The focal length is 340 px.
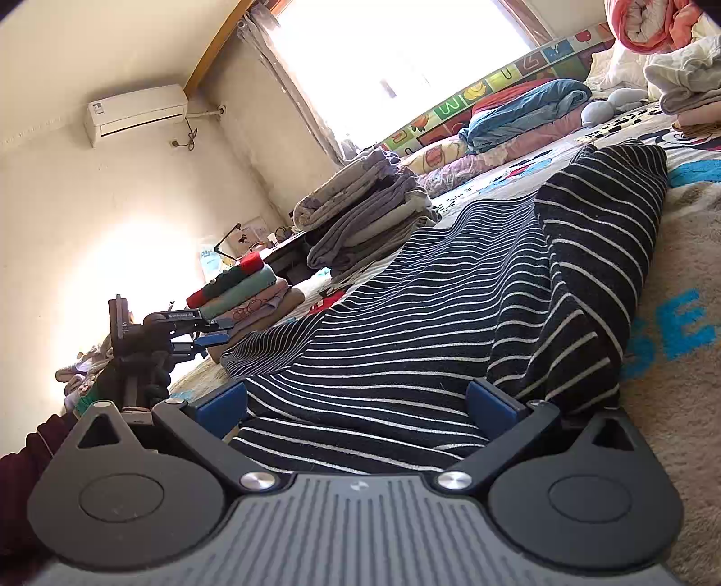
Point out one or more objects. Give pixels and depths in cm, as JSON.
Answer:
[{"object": "striped garment", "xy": [428, 316], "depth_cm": 22.6}]

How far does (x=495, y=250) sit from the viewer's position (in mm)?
263

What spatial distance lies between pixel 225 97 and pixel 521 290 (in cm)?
288.5

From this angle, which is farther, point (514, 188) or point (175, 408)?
point (514, 188)

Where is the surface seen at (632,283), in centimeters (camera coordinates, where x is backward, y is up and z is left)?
(-10.2, 0.8, -11.3)

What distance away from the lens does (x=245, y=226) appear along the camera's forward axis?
220.7 cm

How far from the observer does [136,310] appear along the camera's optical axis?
5.350ft

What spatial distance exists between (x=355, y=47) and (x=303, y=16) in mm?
507

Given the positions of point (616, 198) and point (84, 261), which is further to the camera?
point (84, 261)

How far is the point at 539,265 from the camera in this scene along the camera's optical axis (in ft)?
0.535

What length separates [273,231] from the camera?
8.170 feet

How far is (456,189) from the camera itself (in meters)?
1.185

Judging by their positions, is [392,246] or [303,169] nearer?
[392,246]

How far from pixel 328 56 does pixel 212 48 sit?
1.002 m

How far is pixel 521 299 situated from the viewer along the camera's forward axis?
0.502 feet

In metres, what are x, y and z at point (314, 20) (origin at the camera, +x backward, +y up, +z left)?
(-1.612, 1.855, 0.270)

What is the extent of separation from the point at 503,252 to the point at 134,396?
0.415m

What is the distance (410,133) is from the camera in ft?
5.504
